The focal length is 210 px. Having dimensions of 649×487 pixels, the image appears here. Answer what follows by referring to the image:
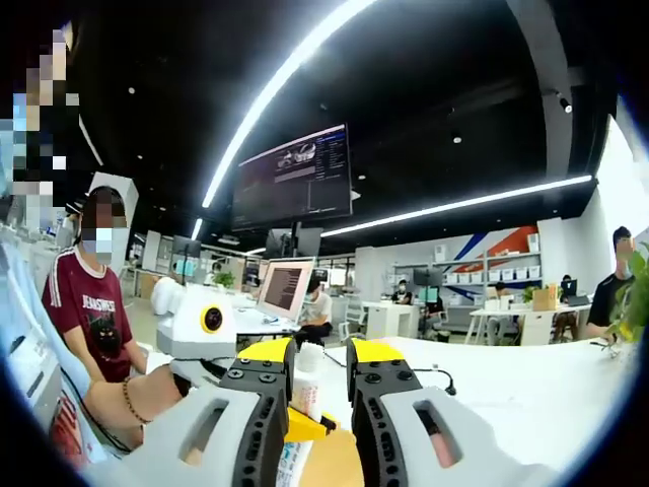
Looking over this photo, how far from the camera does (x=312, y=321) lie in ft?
7.62

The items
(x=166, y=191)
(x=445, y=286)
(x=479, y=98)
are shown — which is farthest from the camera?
(x=445, y=286)

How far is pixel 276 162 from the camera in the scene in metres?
0.85

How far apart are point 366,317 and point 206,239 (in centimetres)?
456.7

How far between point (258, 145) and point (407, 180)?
236.9 centimetres

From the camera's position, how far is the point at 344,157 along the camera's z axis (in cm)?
69.1

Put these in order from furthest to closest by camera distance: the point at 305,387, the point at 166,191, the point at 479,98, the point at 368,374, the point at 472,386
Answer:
the point at 166,191
the point at 479,98
the point at 472,386
the point at 305,387
the point at 368,374

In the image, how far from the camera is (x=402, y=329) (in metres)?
3.41

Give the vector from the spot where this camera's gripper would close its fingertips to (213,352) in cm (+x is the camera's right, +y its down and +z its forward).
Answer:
(-11.2, 4.6, 3.4)

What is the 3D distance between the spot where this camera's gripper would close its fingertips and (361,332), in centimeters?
390.4

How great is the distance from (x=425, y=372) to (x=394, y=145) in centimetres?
269.9

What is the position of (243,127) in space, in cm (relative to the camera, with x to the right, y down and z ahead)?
(-84.5, -125.7, 197.3)

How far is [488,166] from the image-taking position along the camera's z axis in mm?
2374

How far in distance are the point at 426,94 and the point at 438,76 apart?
28.3 centimetres

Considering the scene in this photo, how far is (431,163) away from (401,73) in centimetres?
154.7

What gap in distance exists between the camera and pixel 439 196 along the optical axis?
345.0 centimetres

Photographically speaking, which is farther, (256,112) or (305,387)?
(256,112)

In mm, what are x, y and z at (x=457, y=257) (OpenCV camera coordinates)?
(3285, 340, 4424)

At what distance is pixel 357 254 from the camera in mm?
6060

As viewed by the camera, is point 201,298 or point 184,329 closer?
point 184,329

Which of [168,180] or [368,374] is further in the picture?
[168,180]

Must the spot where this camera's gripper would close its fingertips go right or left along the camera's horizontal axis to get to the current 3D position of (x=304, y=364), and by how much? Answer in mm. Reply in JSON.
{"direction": "left", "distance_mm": 22}

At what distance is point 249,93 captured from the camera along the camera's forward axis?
1766mm

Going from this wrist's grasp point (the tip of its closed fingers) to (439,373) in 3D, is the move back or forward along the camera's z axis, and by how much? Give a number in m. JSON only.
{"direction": "forward", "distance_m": 0.367}

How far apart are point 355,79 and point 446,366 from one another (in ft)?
7.67

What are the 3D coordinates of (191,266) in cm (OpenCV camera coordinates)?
(-256.2, 45.5, 363.3)

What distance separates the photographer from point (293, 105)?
80.72 inches
